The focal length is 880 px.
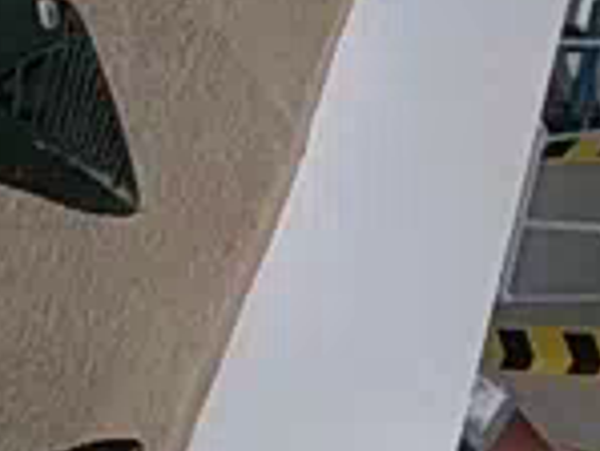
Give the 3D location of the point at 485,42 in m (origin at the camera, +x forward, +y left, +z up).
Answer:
(0.503, -0.107, 0.104)

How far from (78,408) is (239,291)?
7.5cm

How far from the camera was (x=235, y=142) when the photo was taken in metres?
0.31

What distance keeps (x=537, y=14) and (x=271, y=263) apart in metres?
0.30

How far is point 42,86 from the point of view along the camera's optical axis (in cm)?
17.6

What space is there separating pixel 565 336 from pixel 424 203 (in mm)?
1846

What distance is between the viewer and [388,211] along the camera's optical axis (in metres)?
0.42

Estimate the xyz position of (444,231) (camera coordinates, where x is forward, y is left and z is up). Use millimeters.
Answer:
(462, -77, -3)

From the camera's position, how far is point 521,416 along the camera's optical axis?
2.70m

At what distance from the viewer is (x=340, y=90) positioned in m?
0.39

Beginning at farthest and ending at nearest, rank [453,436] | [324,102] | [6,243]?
[453,436], [324,102], [6,243]

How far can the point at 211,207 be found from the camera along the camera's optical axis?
30.4 cm

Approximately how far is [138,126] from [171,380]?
0.08 metres

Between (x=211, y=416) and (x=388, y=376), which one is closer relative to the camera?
(x=211, y=416)

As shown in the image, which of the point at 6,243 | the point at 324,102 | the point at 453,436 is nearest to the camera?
the point at 6,243

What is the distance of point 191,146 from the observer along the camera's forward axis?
0.979 feet

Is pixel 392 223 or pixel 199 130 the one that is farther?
pixel 392 223

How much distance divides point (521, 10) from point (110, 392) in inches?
14.85

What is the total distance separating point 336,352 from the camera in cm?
38.2

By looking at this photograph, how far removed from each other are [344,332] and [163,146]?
13.5 centimetres

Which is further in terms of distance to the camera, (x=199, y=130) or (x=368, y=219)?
(x=368, y=219)

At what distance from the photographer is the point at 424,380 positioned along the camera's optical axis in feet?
1.44

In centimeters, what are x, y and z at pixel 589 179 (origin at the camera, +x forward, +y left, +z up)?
(238.6, -81.2, 13.4)
